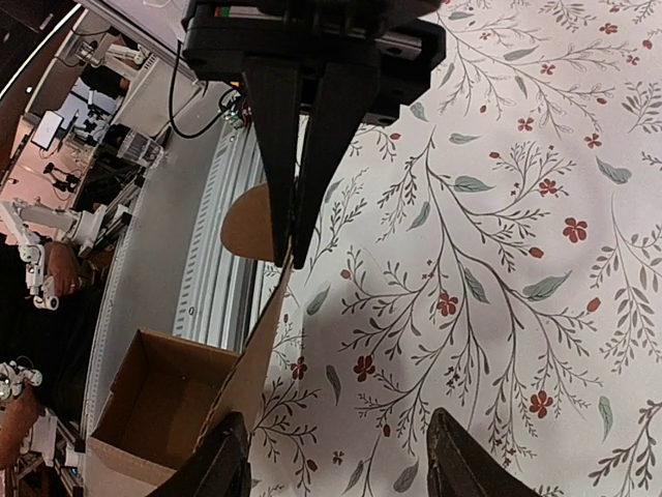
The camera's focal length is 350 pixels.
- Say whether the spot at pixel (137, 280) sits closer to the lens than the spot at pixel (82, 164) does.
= yes
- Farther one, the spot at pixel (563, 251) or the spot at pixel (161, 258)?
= spot at pixel (161, 258)
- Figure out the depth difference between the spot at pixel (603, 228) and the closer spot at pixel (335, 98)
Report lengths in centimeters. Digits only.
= 5.6
